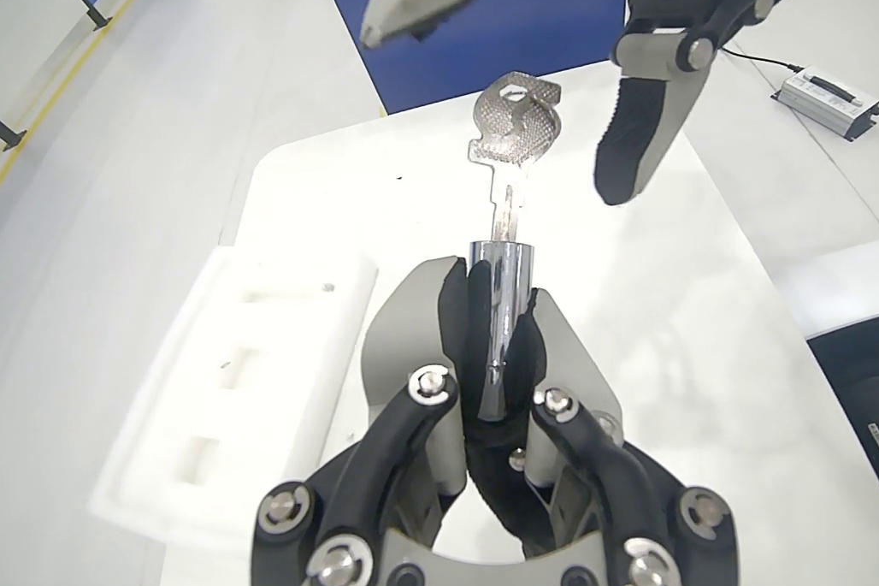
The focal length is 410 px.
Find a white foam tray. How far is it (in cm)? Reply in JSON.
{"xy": [139, 438], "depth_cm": 37.6}
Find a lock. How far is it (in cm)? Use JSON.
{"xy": [504, 267], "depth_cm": 11.1}
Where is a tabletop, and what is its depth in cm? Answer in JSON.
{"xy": [698, 351], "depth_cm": 35.9}
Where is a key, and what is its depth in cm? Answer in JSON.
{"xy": [514, 129], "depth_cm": 11.6}
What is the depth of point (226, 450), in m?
0.359
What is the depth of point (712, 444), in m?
0.321
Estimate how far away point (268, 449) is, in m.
0.353
